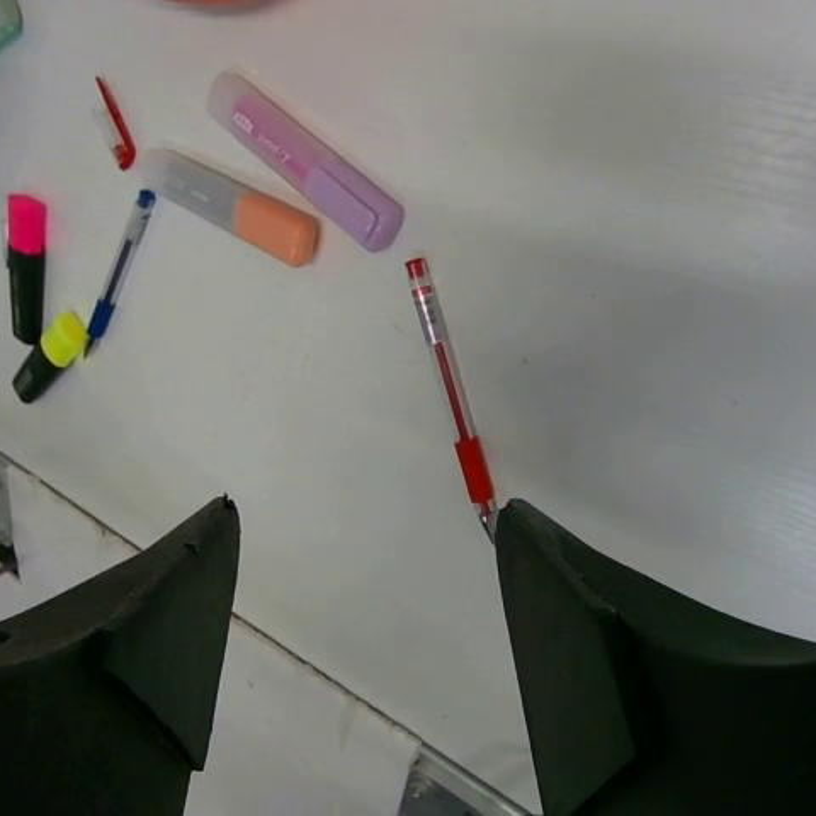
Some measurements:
Which way does the blue pen near <147, 199> slide in the picture if it's pulled toward the purple pen near <351, 199>, right or left? Answer in JSON.
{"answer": "right"}

Which appears later when sweeping across the photo from left to right, the purple pen near <351, 199> or the blue pen near <147, 199>? Answer in JSON.
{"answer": "the purple pen"}

